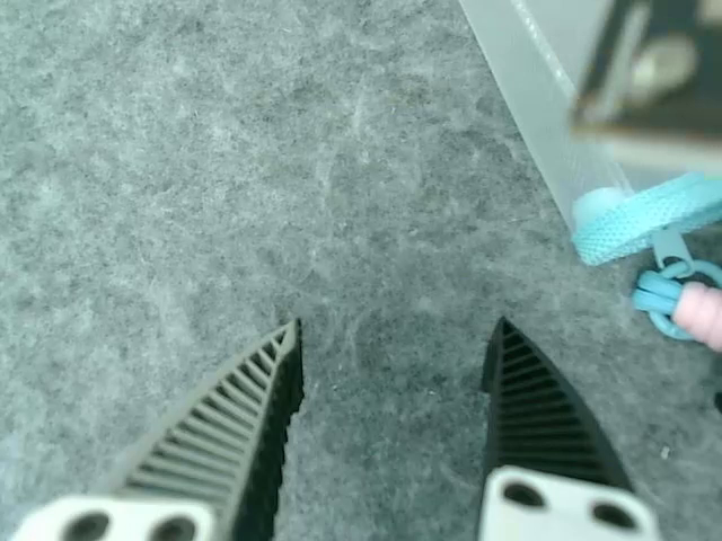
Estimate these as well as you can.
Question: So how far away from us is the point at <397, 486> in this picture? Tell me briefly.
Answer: The z-distance from the camera to the point at <397, 486> is 6.1 inches.

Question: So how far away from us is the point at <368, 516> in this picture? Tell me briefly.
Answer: The z-distance from the camera to the point at <368, 516> is 6.1 inches.

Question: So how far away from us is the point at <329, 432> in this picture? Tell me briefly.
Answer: The z-distance from the camera to the point at <329, 432> is 6.3 inches.

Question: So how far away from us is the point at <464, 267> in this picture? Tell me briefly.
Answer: The z-distance from the camera to the point at <464, 267> is 6.8 inches.

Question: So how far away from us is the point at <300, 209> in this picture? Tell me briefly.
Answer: The z-distance from the camera to the point at <300, 209> is 7.2 inches.

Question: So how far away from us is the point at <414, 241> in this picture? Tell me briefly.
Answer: The z-distance from the camera to the point at <414, 241> is 6.9 inches.

